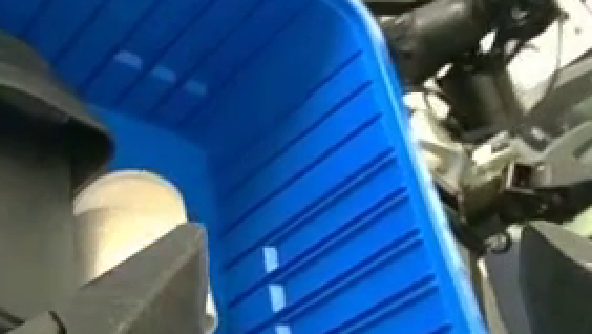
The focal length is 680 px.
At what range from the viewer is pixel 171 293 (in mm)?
83

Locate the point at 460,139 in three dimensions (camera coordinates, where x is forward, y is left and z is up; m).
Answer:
(0.656, -0.160, 0.027)

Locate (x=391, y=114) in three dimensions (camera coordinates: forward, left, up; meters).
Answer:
(0.398, -0.056, 0.031)

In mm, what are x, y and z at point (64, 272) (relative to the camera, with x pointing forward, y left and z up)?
(305, 102, -46)

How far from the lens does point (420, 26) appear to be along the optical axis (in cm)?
64.2

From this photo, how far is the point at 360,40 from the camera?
0.438 meters

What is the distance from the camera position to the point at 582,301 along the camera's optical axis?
8.7cm

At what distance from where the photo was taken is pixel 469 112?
64.1 cm

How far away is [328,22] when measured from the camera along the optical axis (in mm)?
447

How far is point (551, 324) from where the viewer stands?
0.095 m

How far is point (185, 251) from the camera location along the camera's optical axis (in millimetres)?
93

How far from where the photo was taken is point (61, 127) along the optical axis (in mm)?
367
